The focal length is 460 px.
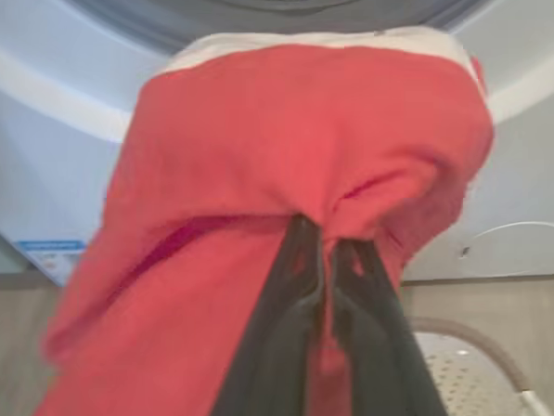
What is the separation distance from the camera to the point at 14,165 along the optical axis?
1.262 ft

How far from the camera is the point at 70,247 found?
486 mm

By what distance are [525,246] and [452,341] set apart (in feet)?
0.504

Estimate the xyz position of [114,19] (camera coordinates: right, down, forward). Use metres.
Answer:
(-0.098, -0.114, 0.281)

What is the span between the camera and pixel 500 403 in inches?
12.96

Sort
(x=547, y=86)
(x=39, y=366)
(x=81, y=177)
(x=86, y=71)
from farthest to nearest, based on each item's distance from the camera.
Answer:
(x=39, y=366), (x=81, y=177), (x=86, y=71), (x=547, y=86)

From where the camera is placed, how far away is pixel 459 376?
371 millimetres

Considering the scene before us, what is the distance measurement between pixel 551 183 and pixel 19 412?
0.587 metres

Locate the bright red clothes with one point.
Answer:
[306,130]

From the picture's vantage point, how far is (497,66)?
0.918ft

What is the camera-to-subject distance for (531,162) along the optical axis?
1.086 feet

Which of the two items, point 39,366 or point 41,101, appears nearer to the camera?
point 41,101

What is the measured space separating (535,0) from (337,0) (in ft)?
0.393

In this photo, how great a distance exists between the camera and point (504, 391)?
1.054 ft

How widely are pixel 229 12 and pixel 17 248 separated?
353mm

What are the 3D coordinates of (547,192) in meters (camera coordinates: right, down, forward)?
(0.227, -0.011, 0.359)

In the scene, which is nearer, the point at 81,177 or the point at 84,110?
the point at 84,110

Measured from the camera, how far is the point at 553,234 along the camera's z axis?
16.26 inches
